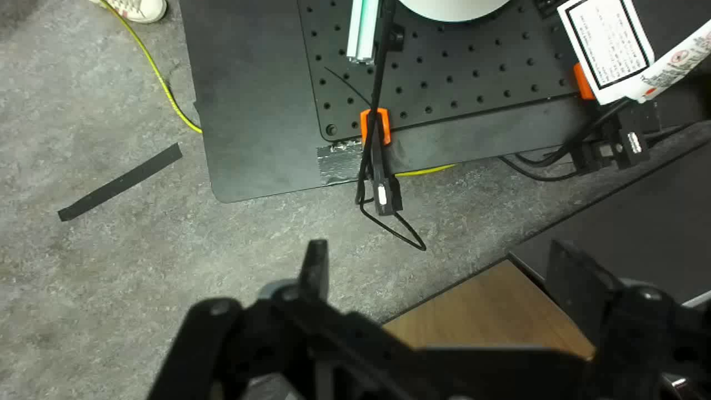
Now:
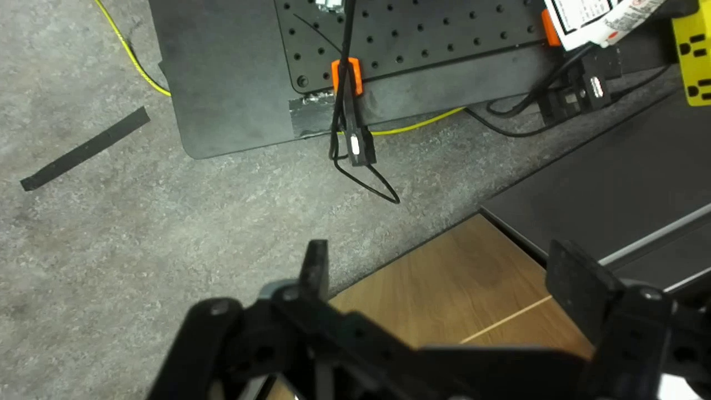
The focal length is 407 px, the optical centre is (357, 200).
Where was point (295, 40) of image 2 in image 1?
[325, 90]
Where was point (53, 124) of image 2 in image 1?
[92, 158]
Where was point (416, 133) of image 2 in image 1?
[442, 175]
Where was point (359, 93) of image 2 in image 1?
[387, 143]
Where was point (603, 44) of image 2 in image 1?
[640, 100]
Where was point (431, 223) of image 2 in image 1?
[457, 267]
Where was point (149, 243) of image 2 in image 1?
[174, 277]
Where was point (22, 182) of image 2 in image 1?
[59, 212]
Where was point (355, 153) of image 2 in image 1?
[382, 203]
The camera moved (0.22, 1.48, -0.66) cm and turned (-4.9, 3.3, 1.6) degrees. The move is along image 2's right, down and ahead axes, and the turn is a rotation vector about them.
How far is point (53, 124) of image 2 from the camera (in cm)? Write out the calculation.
Same point in image 1: (92, 158)
Lens distortion: small
Corrected for the turn = (92, 158) rotated by (4.9, -3.3, -1.6) degrees = (52, 128)
Shift in y = 128 - 124 = 4 px, too small to triangulate
Estimated depth ≈ 140.1 cm
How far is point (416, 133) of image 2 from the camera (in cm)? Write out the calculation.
Same point in image 1: (442, 175)
Lens distortion: small
Corrected for the turn = (442, 175) rotated by (4.9, -3.3, -1.6) degrees = (417, 138)
Shift in y = 138 - 133 = 5 px, too small to triangulate
Estimated depth ≈ 122.7 cm
